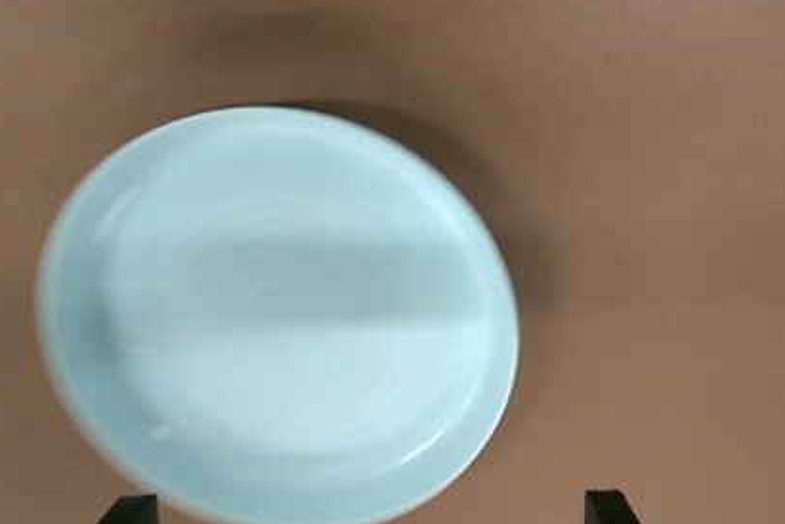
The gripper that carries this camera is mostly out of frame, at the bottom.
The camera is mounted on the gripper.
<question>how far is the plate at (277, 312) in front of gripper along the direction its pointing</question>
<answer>About 5.4in.</answer>
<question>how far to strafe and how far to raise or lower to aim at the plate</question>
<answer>Left 1.8in / up 0.6in.</answer>
